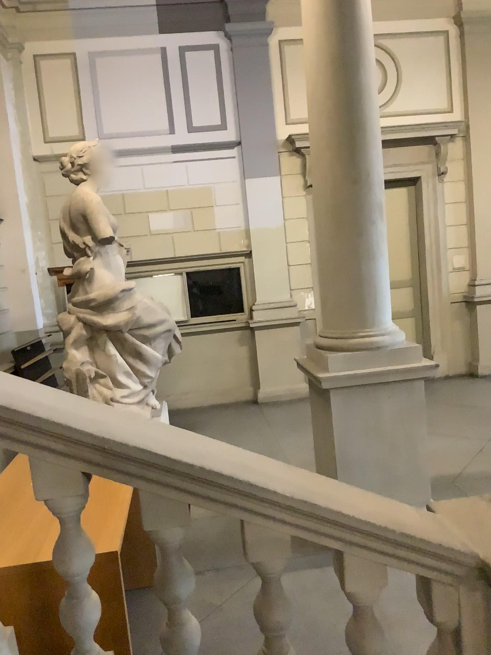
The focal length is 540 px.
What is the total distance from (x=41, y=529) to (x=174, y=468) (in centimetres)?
139

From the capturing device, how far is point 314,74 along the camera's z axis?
12.8 ft

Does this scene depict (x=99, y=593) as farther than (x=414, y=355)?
No

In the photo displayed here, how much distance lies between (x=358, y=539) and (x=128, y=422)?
2.38 feet

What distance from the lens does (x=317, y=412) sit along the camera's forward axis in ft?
13.1

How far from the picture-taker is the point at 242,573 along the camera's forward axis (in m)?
3.80

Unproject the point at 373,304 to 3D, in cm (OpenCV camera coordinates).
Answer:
(95, -16, 406)

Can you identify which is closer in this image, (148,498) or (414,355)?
(148,498)

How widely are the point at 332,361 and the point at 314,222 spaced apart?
40.6 inches

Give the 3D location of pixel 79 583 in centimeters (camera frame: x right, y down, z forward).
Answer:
(-46, 70, 149)

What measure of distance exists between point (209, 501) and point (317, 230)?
289 cm

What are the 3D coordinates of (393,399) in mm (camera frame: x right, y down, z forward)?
(1100, 549, 4059)

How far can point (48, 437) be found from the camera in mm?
1382

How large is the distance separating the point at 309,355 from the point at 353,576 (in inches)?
98.6

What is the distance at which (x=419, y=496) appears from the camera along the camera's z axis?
4176 mm

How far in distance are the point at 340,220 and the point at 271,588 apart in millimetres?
2931

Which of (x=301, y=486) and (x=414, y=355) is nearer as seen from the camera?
(x=301, y=486)

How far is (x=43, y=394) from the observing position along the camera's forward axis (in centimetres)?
150

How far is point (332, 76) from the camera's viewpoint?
3.88 meters

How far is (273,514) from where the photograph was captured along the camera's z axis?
1492 mm

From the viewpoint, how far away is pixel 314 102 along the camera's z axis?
12.9ft

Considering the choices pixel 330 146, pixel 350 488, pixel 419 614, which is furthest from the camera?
pixel 330 146

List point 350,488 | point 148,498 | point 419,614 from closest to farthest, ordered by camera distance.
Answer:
point 148,498 < point 350,488 < point 419,614
